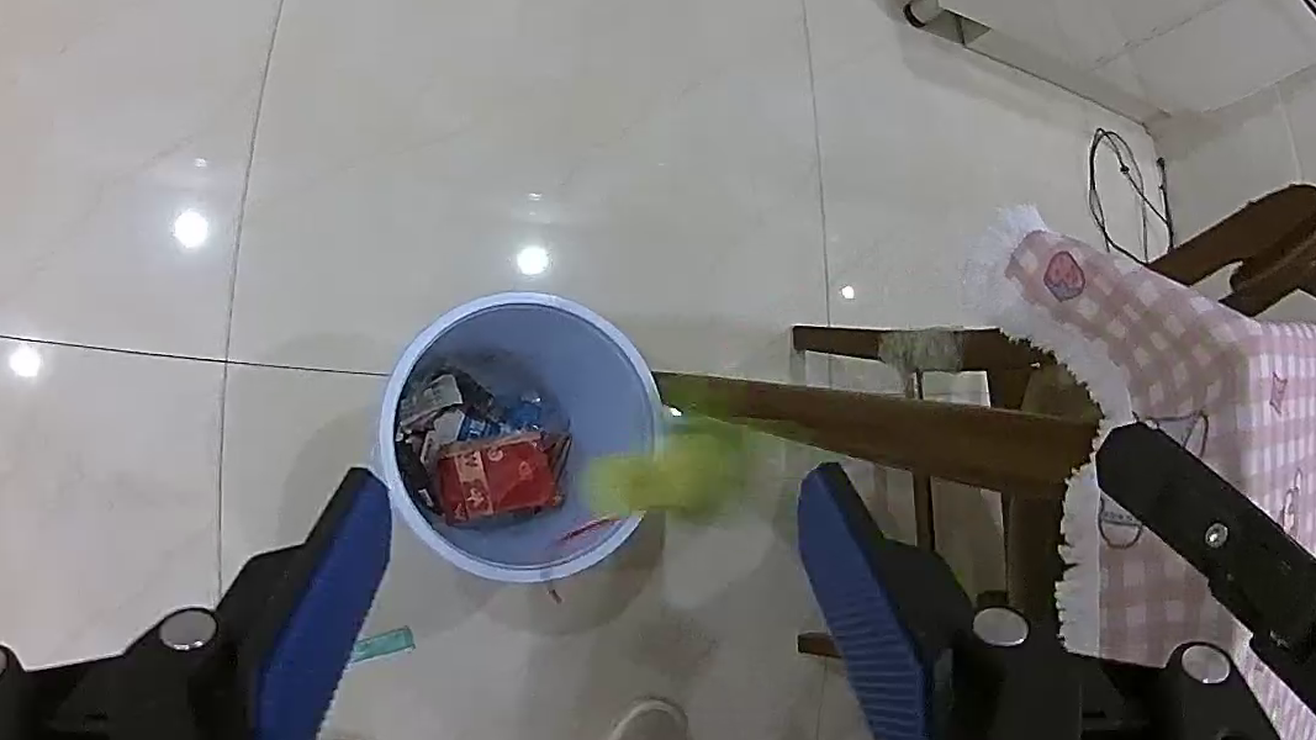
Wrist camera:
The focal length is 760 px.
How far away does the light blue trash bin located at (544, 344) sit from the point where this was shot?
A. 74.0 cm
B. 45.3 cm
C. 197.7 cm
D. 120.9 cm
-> A
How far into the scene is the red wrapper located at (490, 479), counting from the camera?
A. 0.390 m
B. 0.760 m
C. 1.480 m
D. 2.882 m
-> B
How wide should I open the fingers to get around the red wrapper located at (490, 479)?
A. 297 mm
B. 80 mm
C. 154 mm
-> B
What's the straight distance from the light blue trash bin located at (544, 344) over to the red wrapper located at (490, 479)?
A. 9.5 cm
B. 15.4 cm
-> B
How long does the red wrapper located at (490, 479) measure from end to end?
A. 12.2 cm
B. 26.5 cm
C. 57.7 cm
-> A
